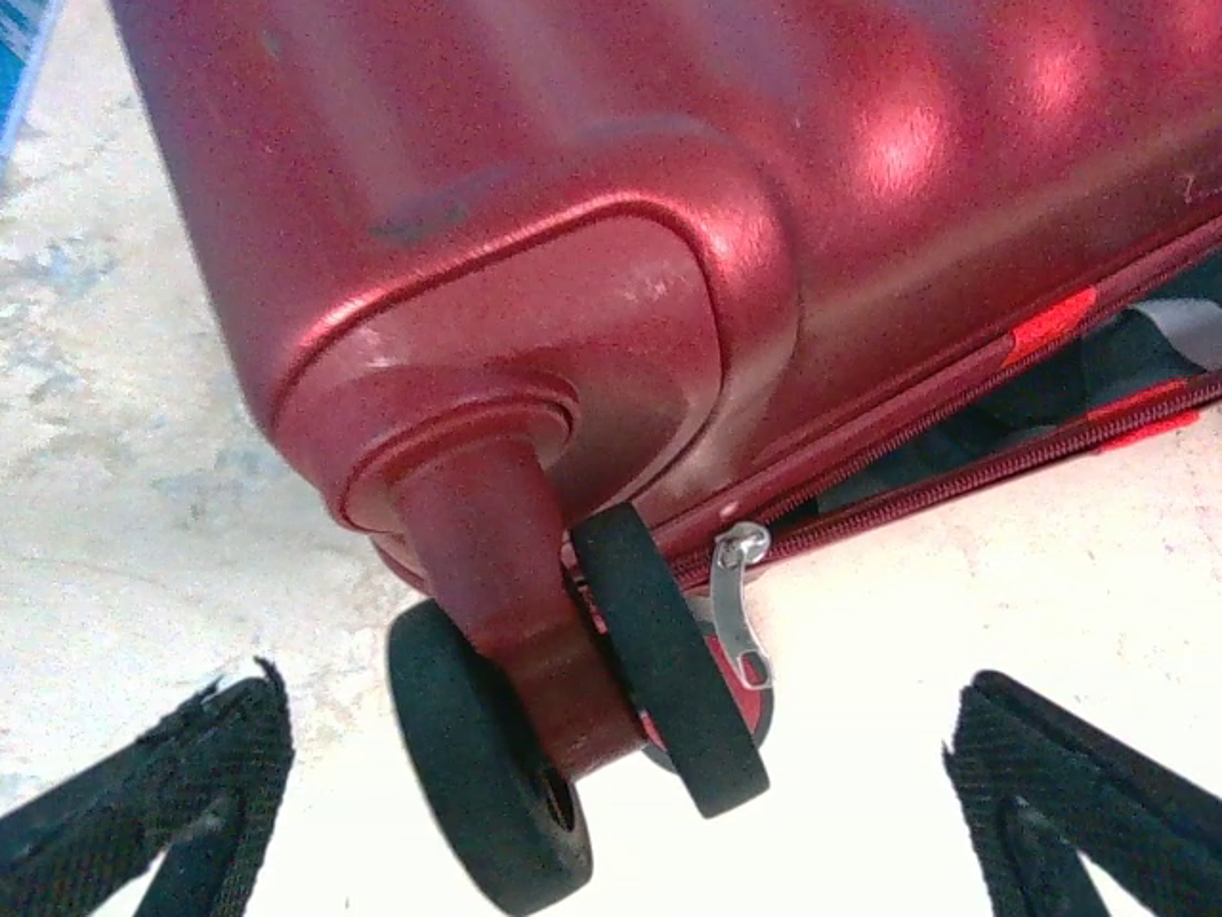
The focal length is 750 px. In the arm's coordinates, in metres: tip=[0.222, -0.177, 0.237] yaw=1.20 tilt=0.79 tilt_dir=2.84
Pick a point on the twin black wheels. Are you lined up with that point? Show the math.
Twin black wheels: at (659, 660)
Spot straight below the gripper: (632, 715)
Gap right in the image ≈ 0.004 m
Gap up in the image ≈ 0.008 m
Image right, in the arm's axes = (cos(yaw), sin(yaw)) = (cos(1.20), sin(1.20)) = (0.362, 0.932)
Image up, in the arm's axes = (-sin(yaw), cos(yaw)) = (-0.932, 0.362)
Move = gap right × image right + gap up × image up = 0.004 × (0.362, 0.932) + 0.008 × (-0.932, 0.362) = (-0.006, 0.007) m
Target = tip + move = (0.222, -0.177) + (-0.006, 0.007) = (0.216, -0.170) m
Length of the move = √((-0.006)² + 0.007²) = 0.009 m
Lined up (within 0.02 m)? 0.009 < 0.02, so yes
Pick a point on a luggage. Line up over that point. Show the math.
Luggage: at (573, 211)
Spot straight below the gripper: (632, 715)
Gap right in the image ≈ -0.006 m
Gap up in the image ≈ 0.072 m
Image right, in the arm's axes = (cos(yaw), sin(yaw)) = (cos(1.20), sin(1.20)) = (0.362, 0.932)
Image up, in the arm's axes = (-sin(yaw), cos(yaw)) = (-0.932, 0.362)
Move = gap right × image right + gap up × image up = -0.006 × (0.362, 0.932) + 0.072 × (-0.932, 0.362) = (-0.069, 0.020) m
Target = tip + move = (0.222, -0.177) + (-0.069, 0.020) = (0.153, -0.157) m
Length of the move = √((-0.069)² + 0.020²) = 0.072 m
Lined up already (within 0.02 m)? 0.072 ≥ 0.02, so no
